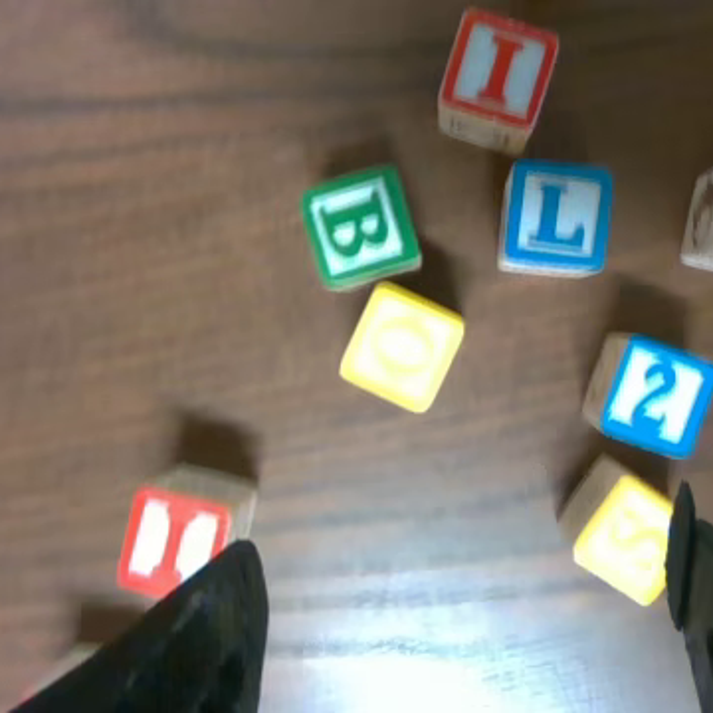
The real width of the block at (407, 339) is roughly 0.03 meters.
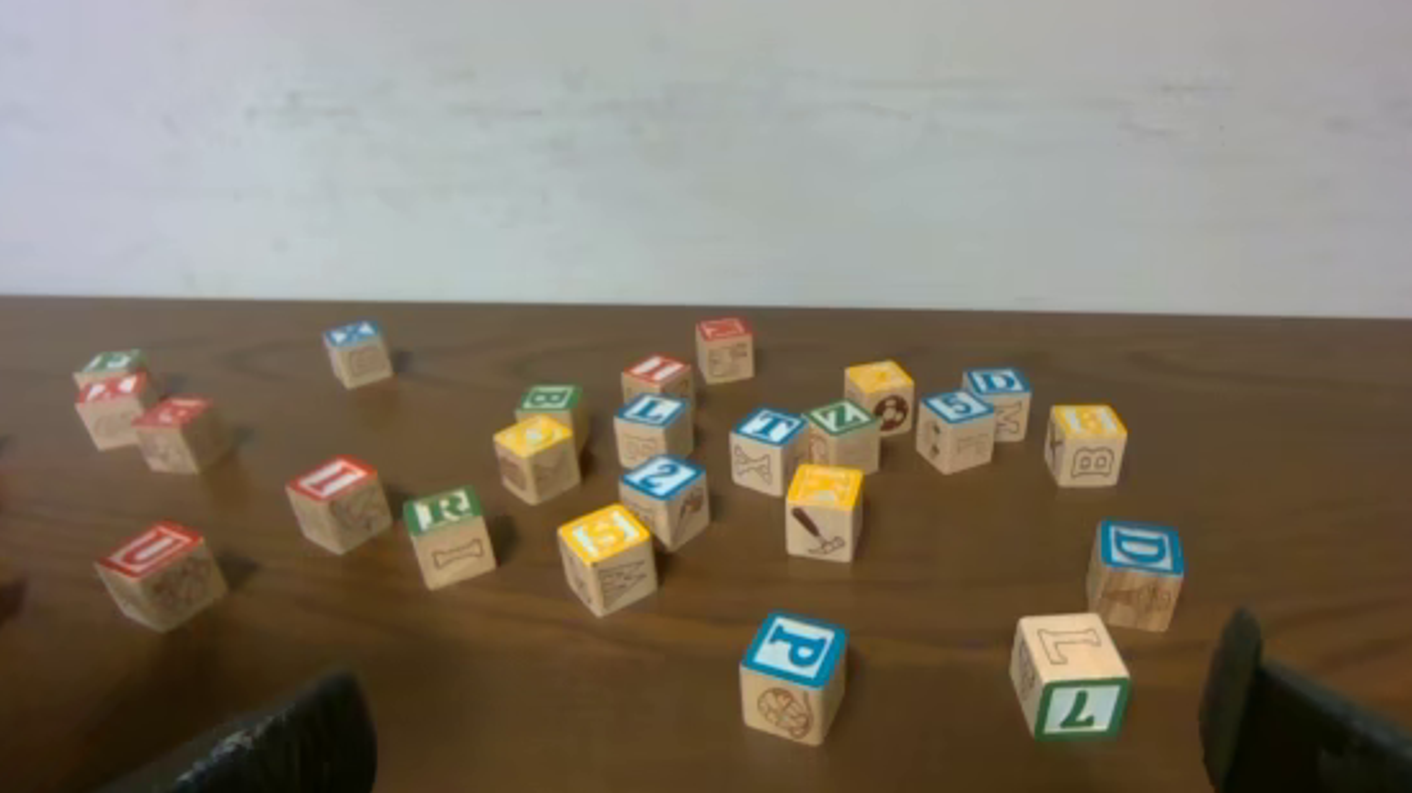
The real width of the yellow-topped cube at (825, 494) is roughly 0.03 meters.
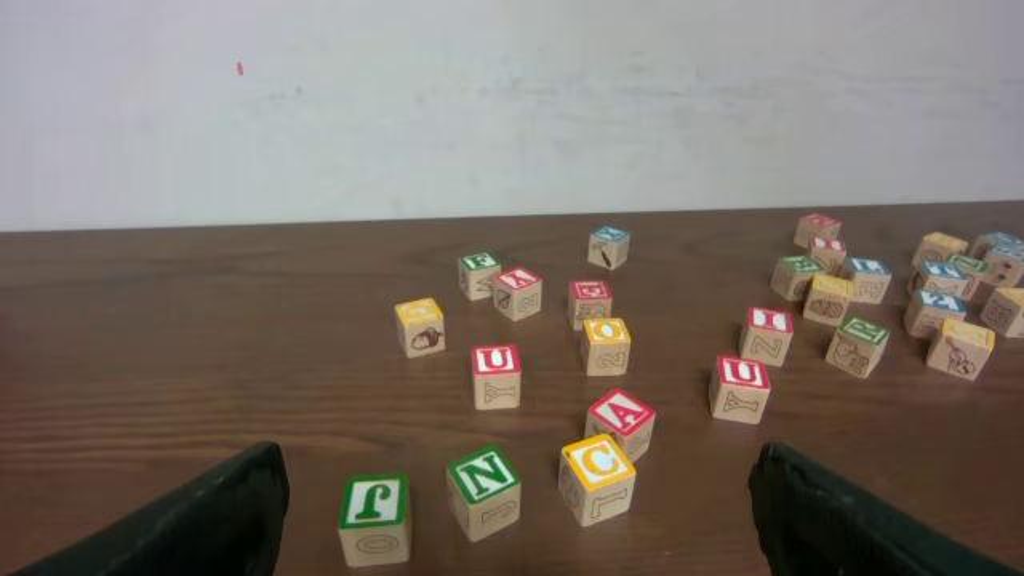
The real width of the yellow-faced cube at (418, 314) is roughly 0.03 meters.
